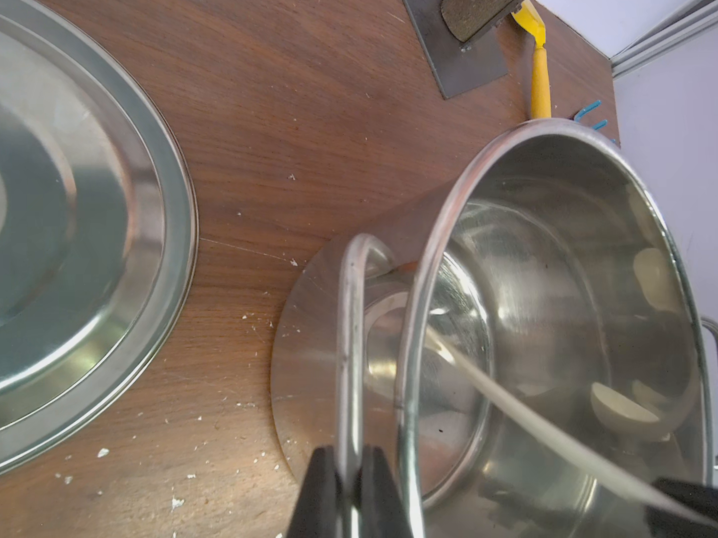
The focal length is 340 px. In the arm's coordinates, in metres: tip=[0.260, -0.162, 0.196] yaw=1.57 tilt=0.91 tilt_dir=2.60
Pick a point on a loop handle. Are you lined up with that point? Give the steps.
Loop handle: pixel (352, 334)
Going straight down, the gripper lands at: (211, 390)
Offset right in the image ≈ -0.004 m
Offset up in the image ≈ 0.028 m
Image right, in the arm's axes = (cos(yaw), sin(yaw)) = (cos(1.57), sin(1.57)) = (0.001, 1.000)
Image up, in the arm's axes = (-sin(yaw), cos(yaw)) = (-1.000, 0.001)
Move = offset right × image right + offset up × image up = -0.004 × (0.001, 1.000) + 0.028 × (-1.000, 0.001) = (-0.028, -0.004) m
Goal = tip + move = (0.260, -0.162) + (-0.028, -0.004) = (0.232, -0.166) m
Length of the move = √((-0.028)² + (-0.004)²) = 0.028 m
Lined up (within 0.02 m)? 0.028 ≥ 0.02, so no
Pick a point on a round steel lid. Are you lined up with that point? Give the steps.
Round steel lid: pixel (22, 225)
Going straight down, the gripper lands at: (211, 390)
Offset right in the image ≈ -0.113 m
Offset up in the image ≈ 0.089 m
Image right, in the arm's axes = (cos(yaw), sin(yaw)) = (cos(1.57), sin(1.57)) = (0.001, 1.000)
Image up, in the arm's axes = (-sin(yaw), cos(yaw)) = (-1.000, 0.001)
Move = offset right × image right + offset up × image up = -0.113 × (0.001, 1.000) + 0.089 × (-1.000, 0.001) = (-0.089, -0.113) m
Goal = tip + move = (0.260, -0.162) + (-0.089, -0.113) = (0.171, -0.275) m
Length of the move = √((-0.089)² + (-0.113)²) = 0.144 m
Lined up (within 0.02 m)? 0.144 ≥ 0.02, so no
